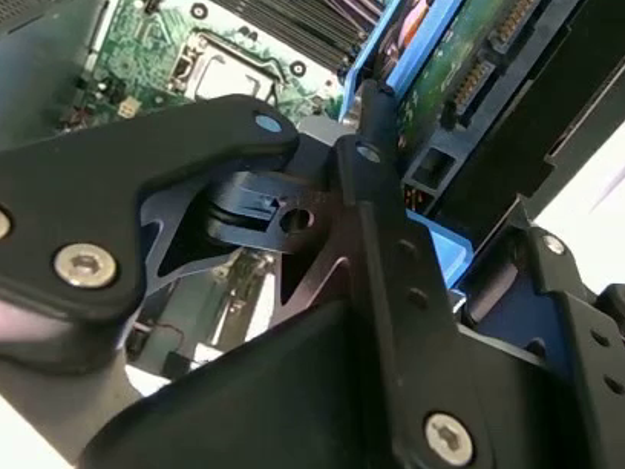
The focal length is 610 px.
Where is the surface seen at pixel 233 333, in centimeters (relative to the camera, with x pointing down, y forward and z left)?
(6.9, 44.3, 5.4)

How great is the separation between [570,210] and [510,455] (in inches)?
17.03

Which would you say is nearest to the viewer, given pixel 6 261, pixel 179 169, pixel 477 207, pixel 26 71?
pixel 6 261

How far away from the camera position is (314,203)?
11.6cm

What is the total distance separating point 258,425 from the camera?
0.07 meters

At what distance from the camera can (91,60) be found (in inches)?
17.21

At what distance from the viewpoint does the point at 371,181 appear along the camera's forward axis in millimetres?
107

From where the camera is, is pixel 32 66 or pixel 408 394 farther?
pixel 32 66

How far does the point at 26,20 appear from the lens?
0.32 m

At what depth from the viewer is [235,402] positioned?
0.07 m

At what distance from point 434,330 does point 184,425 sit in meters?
0.03

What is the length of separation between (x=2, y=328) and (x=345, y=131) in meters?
0.09

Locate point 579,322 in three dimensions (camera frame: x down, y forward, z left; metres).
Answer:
(0.014, 0.095, -0.043)

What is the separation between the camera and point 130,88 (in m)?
0.44

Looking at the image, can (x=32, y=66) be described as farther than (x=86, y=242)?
Yes

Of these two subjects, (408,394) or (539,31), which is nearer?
(408,394)

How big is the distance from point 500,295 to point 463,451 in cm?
6.4

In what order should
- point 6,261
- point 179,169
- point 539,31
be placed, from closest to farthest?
point 6,261 < point 179,169 < point 539,31

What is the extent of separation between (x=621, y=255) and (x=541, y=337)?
0.44 meters

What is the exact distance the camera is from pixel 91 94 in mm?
448

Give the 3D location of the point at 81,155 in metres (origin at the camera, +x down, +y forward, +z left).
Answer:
(-0.011, 0.085, 0.031)

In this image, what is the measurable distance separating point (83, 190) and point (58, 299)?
0.061ft

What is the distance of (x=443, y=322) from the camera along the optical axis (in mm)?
81
